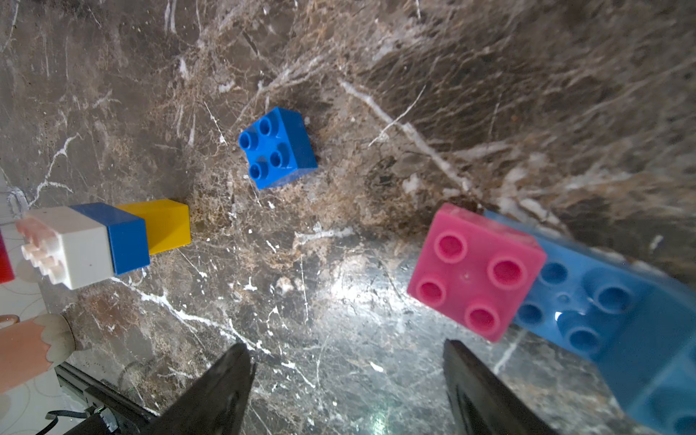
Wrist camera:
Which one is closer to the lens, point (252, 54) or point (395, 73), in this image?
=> point (395, 73)
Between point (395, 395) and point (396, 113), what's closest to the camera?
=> point (396, 113)
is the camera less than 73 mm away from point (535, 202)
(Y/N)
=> N
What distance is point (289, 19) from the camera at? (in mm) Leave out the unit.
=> 133
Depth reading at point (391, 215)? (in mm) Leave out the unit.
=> 127
